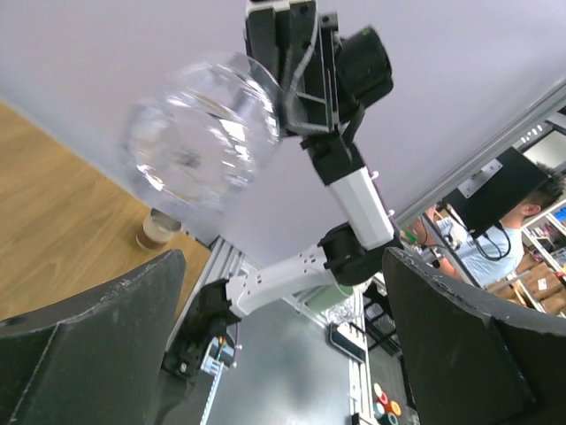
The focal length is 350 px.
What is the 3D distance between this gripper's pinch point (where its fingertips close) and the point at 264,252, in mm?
855

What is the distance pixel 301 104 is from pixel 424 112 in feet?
1.91

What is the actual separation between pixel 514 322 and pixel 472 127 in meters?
0.81

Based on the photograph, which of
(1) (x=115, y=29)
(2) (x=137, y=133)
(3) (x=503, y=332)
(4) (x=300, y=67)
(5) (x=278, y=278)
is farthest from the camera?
(1) (x=115, y=29)

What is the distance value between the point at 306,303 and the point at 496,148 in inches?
25.48

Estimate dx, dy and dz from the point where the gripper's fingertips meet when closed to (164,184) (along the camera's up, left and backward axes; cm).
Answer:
(3.2, 5.3, -0.7)

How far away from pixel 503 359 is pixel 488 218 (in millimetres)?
918

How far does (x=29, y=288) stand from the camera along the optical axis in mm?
571

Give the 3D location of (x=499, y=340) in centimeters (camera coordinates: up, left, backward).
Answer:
(-2.5, -4.3, -6.8)

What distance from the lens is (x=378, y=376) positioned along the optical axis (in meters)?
2.32

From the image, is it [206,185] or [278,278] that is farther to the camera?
[278,278]

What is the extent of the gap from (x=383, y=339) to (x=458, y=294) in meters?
2.46

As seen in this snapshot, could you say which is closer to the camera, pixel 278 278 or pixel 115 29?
pixel 278 278

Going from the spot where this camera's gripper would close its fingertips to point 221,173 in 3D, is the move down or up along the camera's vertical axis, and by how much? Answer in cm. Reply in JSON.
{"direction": "up", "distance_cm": 3.7}

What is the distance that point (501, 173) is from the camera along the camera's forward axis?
0.86 metres

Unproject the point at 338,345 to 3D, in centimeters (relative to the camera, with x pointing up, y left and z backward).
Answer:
(-38.3, -15.3, -101.1)

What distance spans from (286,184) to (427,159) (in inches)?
13.55

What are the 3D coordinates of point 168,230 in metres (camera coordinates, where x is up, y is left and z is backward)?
(-0.034, 0.258, -0.757)

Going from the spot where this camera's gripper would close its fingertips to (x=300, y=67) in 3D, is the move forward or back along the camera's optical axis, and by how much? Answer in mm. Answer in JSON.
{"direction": "forward", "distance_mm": 100}

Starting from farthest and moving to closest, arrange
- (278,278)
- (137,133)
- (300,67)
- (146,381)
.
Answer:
1. (278,278)
2. (300,67)
3. (137,133)
4. (146,381)

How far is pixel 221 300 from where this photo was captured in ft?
2.08

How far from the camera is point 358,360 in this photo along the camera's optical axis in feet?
3.40

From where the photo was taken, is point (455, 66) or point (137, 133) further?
point (455, 66)

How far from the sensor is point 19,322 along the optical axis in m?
0.07

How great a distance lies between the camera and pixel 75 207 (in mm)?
735

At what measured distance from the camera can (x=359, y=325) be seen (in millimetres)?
1163

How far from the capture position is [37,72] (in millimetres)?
797
